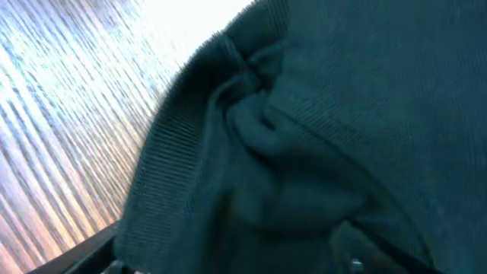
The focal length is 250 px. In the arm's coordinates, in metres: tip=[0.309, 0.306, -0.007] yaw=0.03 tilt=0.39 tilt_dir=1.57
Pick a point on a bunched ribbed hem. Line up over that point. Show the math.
Bunched ribbed hem: at (251, 130)
Spot straight below the gripper: (240, 223)
Error right in the picture ≈ 0.004 m
Error up in the picture ≈ 0.037 m
Picture right, in the arm's axes = (cos(yaw), sin(yaw)) = (cos(0.03), sin(0.03)) = (1.000, 0.030)
Picture up, in the arm's axes = (-sin(yaw), cos(yaw)) = (-0.030, 1.000)
Move = error right * picture right + error up * picture up = 0.004 * (1.000, 0.030) + 0.037 * (-0.030, 1.000) = (0.003, 0.037) m
New position = tip + move = (0.309, 0.306) + (0.003, 0.037) = (0.312, 0.343) m
Length of the move = sqrt(0.003^2 + 0.037^2) = 0.037 m
Lined up already (within 0.02 m)? 0.037 >= 0.02, so no
